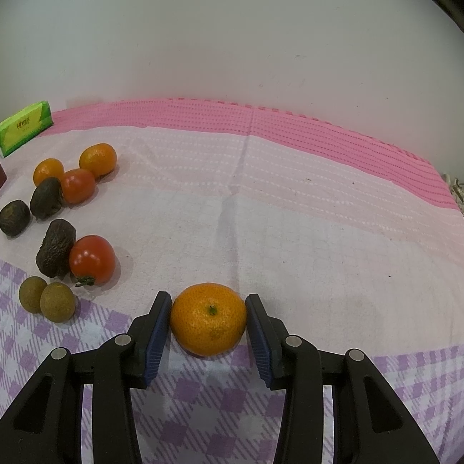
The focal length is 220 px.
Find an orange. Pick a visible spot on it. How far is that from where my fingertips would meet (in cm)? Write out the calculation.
Where the fingertips would meet: pixel (208, 302), depth ≈ 12.9 cm
Orange: pixel (208, 313), depth ≈ 9.6 cm
Ahead = object depth - fingertip depth = 9.6 - 12.9 = -3.3 cm
Right of the fingertips ≈ 0.0 cm
Down from the fingertips ≈ -0.4 cm
Total distance = √(ahead² + right² + down²) = √((-3.3)² + 0.0² + (-0.4)²) = 3.3 cm
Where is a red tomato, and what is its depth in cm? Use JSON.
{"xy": [91, 256], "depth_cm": 11.4}
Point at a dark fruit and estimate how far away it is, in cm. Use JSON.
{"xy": [52, 260], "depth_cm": 10.9}
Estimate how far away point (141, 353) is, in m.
0.071
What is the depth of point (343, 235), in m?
0.163
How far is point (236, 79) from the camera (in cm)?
31.5
